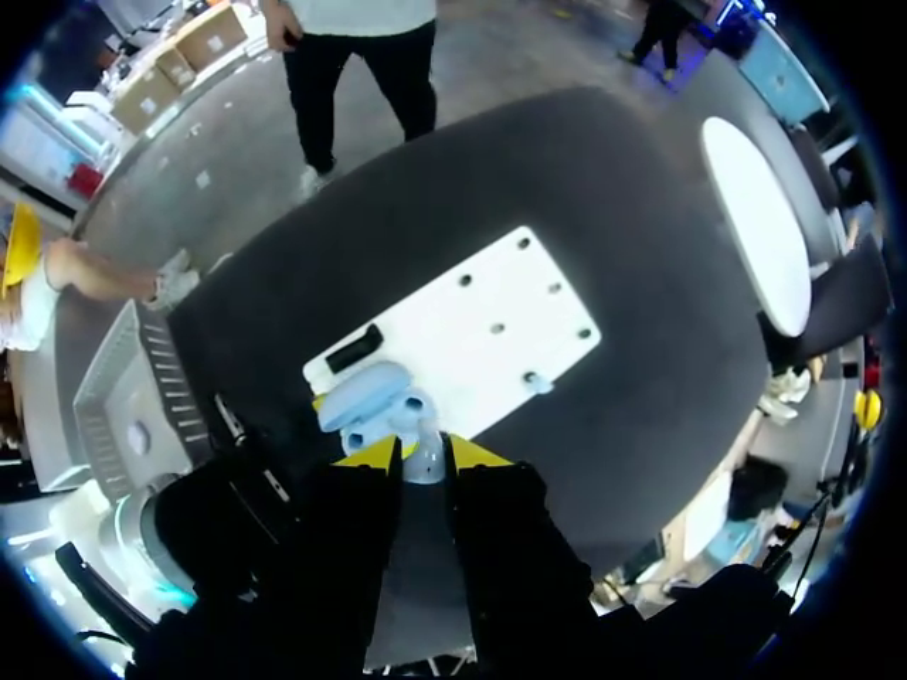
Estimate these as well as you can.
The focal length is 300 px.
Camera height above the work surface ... 30.9 centimeters
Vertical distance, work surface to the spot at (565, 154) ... 0.0 centimeters
